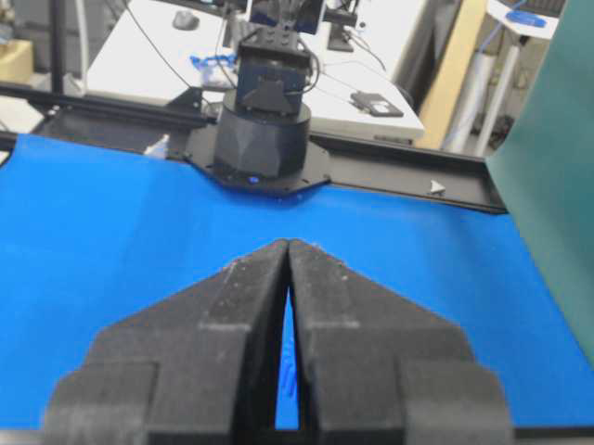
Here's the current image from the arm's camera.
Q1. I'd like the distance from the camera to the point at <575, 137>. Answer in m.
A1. 0.644 m

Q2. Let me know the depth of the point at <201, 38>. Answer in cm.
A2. 144.4 cm

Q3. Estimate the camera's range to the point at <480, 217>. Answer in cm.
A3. 84.2 cm

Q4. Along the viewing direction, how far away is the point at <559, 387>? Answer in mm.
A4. 562 mm

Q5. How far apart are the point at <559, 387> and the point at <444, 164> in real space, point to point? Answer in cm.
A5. 48.6 cm

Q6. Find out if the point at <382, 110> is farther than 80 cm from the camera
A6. yes

